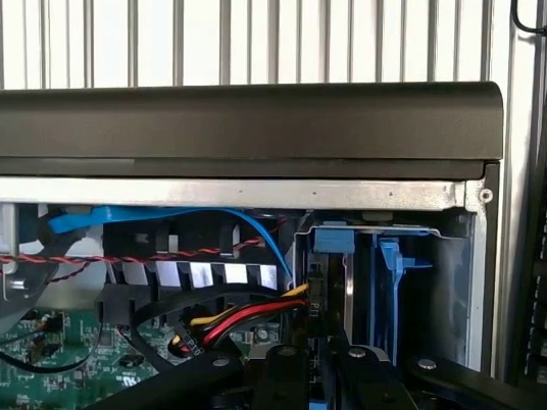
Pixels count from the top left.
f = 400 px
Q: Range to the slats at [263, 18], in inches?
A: ~13.0 in
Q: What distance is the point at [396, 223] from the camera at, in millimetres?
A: ~164 mm
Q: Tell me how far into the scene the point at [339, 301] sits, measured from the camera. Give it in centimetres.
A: ~17.3 cm
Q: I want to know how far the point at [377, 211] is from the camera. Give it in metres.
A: ~0.155 m
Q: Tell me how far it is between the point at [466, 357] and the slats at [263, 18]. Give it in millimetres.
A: ~289 mm
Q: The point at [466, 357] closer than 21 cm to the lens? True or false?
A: true
